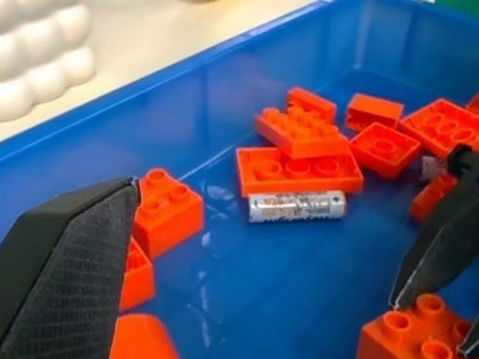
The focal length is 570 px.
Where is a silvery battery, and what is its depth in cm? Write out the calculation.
Pixel: (289, 205)
Opposite edges: (249, 208), (345, 205)
Apparent span = √((345 - 249)² + (208 - 205)²) = 96 px
Actual span ≈ 4.5 cm
Distance from the camera = focal length × actual span / apparent span = 570 × 4.5 / 96 = 26.7 cm
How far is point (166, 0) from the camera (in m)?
0.515
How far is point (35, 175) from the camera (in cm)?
21.7
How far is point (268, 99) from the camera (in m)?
0.333
